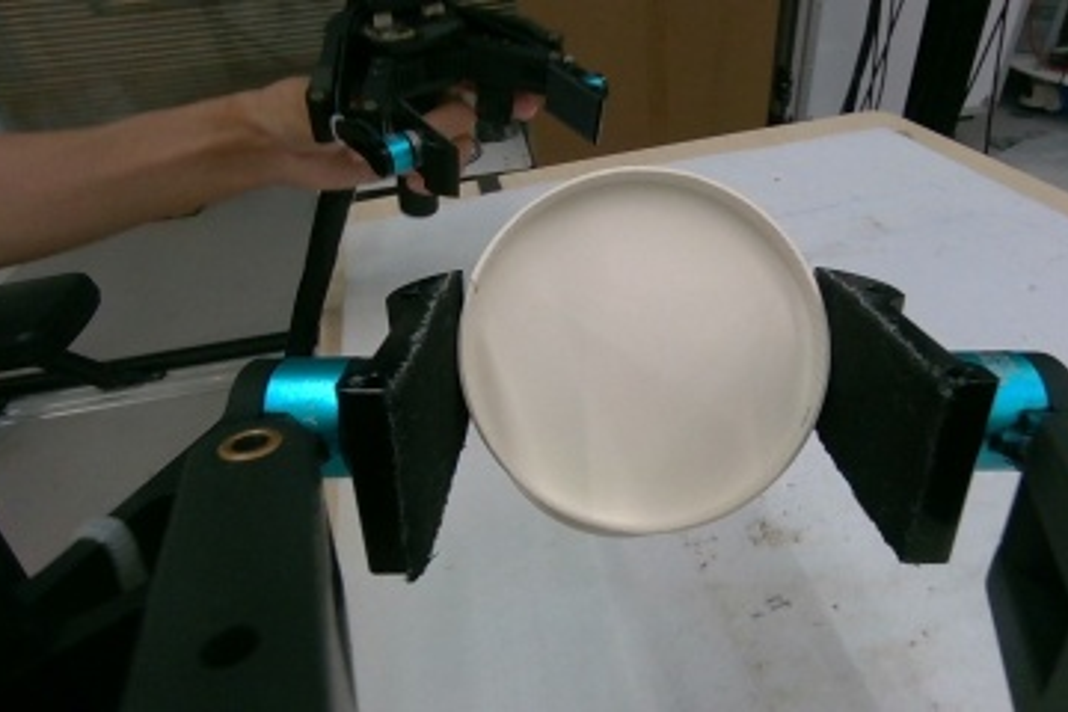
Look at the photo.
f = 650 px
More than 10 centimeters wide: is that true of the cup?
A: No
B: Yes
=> A
